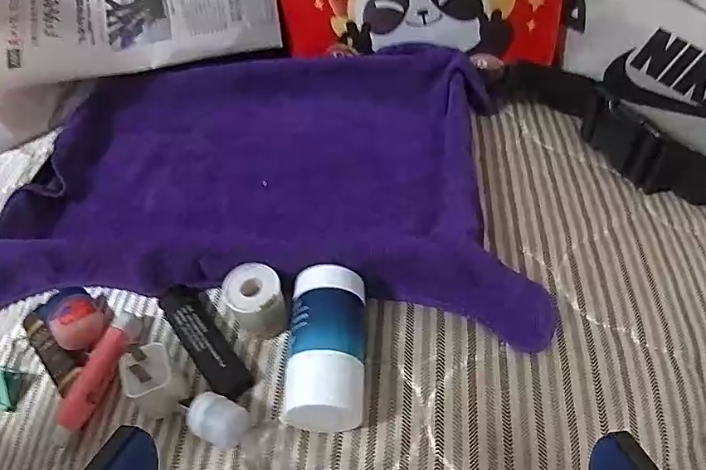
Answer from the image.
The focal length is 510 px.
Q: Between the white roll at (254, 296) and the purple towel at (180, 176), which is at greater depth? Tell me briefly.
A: Probably the purple towel.
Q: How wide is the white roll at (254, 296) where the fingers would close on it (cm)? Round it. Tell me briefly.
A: About 3 centimeters across.
